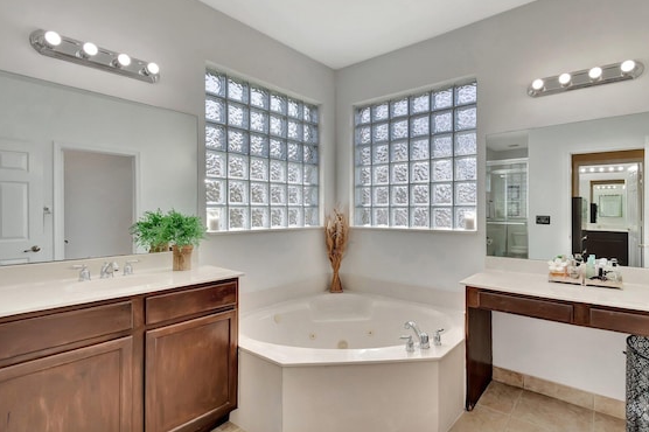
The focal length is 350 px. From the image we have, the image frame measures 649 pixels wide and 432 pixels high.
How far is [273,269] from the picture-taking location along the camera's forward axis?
9.87 ft

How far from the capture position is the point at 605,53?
2056mm

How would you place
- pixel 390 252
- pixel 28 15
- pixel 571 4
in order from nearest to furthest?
pixel 28 15 → pixel 571 4 → pixel 390 252

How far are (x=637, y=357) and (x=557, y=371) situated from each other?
0.72m

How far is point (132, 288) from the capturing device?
1753 mm

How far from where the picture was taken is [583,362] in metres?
2.20

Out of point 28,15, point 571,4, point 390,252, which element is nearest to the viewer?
point 28,15

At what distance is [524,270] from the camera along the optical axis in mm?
2410

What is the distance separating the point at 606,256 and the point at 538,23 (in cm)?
161

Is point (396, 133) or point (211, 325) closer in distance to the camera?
point (211, 325)

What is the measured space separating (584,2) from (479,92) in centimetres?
80

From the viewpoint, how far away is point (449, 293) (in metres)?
2.77

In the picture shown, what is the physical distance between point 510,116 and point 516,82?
0.24 meters

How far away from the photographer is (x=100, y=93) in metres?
2.05

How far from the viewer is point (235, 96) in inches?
111

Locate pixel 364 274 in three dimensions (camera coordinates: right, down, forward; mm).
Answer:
(391, 559, 3335)

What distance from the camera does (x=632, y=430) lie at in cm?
169

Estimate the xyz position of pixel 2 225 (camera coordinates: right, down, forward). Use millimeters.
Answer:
(-1531, 45, 1761)

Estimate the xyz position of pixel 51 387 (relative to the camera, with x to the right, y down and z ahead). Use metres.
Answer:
(-1.10, 0.69, 1.51)

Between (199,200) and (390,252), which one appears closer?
(199,200)

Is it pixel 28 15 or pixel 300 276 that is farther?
pixel 300 276

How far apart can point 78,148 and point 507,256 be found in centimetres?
280

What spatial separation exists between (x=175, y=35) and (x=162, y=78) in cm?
32
